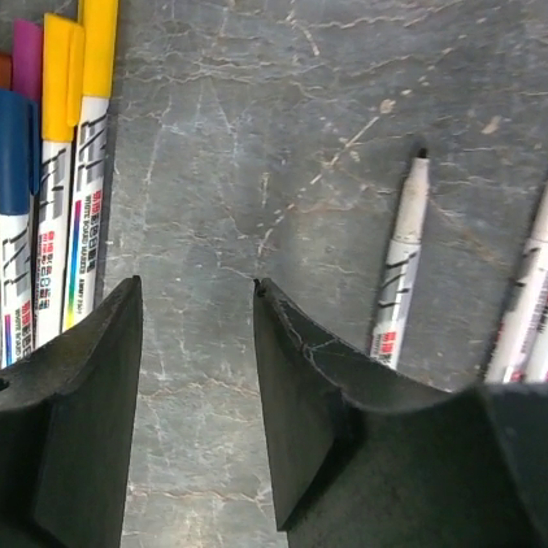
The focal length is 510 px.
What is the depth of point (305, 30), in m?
0.172
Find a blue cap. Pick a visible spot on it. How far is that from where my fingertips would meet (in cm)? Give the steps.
Where the fingertips would meet: pixel (197, 295), depth ≈ 14.9 cm
Blue cap: pixel (14, 112), depth ≈ 16.6 cm
Ahead = object depth - fingertip depth = 16.6 - 14.9 = 1.7 cm
Right of the fingertips ≈ -6.0 cm
Down from the fingertips ≈ -5.8 cm
Total distance = sqrt(ahead^2 + right^2 + down^2) = sqrt(1.7^2 + (-6.0)^2 + (-5.8)^2) = 8.5 cm
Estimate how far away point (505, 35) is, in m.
0.168
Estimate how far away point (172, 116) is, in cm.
18.1
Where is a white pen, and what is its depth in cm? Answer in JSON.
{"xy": [543, 248], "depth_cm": 17.2}
